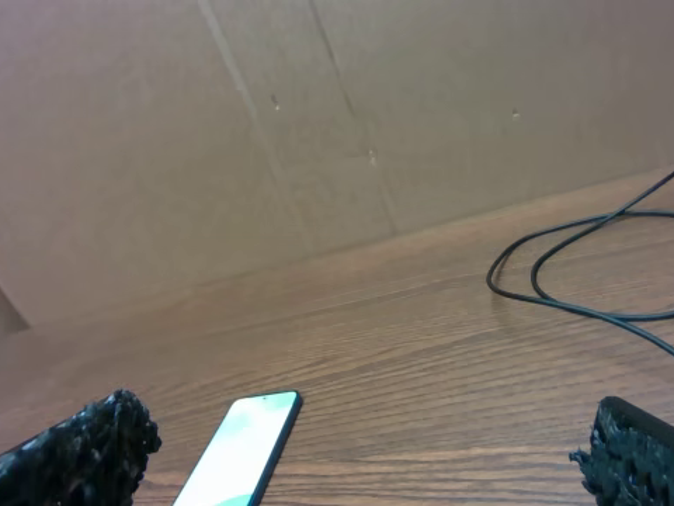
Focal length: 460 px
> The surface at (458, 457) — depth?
Around 293 mm.
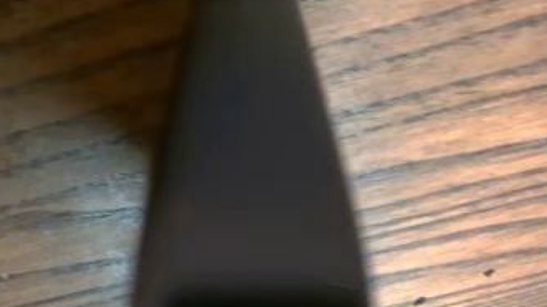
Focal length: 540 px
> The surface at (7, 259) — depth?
Around 102 mm.
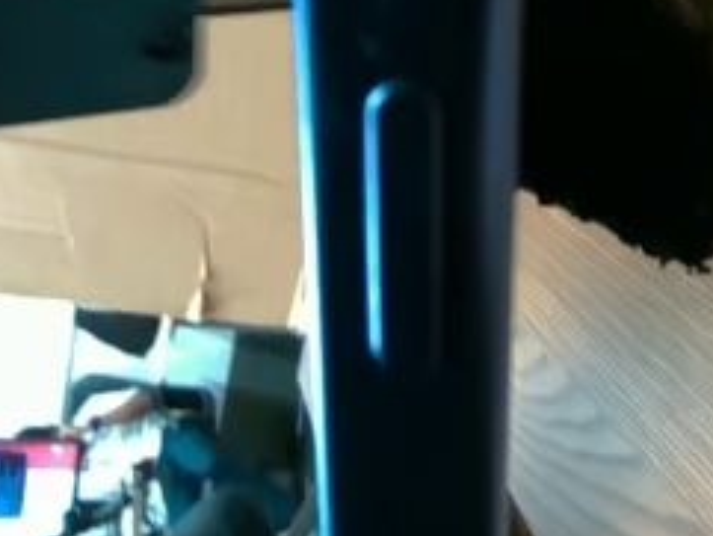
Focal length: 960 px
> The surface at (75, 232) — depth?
Around 920 mm.
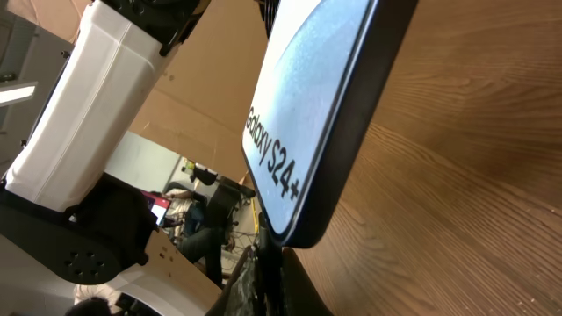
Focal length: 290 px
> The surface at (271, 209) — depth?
Around 71 mm.
